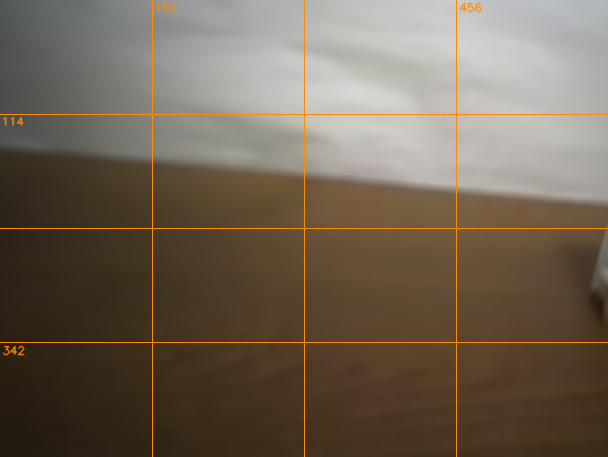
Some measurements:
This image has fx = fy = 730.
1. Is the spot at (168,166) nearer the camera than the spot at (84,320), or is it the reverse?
the spot at (84,320)
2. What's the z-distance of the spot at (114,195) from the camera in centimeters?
58.2 cm
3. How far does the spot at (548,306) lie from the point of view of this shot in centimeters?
46.4 cm
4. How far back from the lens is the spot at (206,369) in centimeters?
39.8 cm
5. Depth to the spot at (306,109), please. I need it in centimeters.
61.6 cm
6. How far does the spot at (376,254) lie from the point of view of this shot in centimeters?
51.8 cm
